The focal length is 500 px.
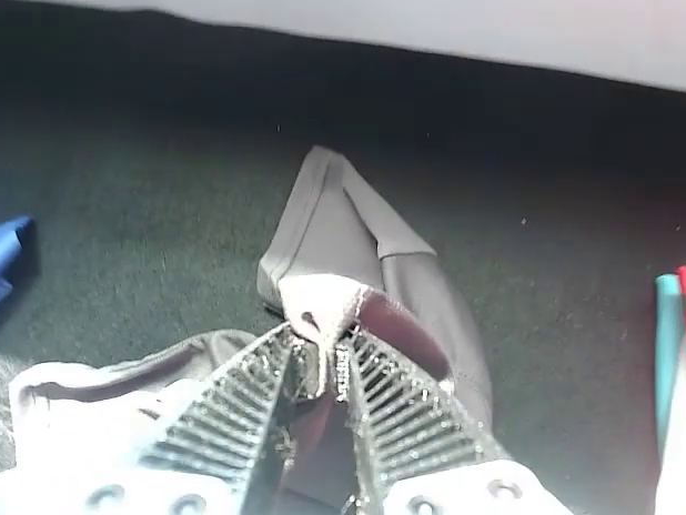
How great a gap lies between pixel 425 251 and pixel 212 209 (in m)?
0.146

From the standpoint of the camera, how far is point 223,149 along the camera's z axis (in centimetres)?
35.6

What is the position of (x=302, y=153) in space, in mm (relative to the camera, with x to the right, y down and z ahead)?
(-28, -72, 348)

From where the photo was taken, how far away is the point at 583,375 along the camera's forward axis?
0.284m

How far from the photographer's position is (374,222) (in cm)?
32.4

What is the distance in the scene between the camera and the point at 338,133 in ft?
1.145

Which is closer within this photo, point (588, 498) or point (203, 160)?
point (588, 498)

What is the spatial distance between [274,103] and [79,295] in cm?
18.8

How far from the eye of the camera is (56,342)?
12.90 inches

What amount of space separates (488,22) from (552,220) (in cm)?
14.0

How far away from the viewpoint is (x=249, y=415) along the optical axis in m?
0.097

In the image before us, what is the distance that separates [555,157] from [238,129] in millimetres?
216

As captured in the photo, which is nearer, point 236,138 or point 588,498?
point 588,498

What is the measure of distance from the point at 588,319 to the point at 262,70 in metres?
0.277

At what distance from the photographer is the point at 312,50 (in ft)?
1.223

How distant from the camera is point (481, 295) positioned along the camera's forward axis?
11.96 inches

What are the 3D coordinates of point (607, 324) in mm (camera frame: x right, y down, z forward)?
(151, 38, 290)

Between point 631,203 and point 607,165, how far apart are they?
2.8cm

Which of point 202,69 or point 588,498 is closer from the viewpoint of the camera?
point 588,498

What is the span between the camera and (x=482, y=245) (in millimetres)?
313

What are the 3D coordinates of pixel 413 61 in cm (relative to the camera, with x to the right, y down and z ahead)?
(5.0, -14.0, 36.0)
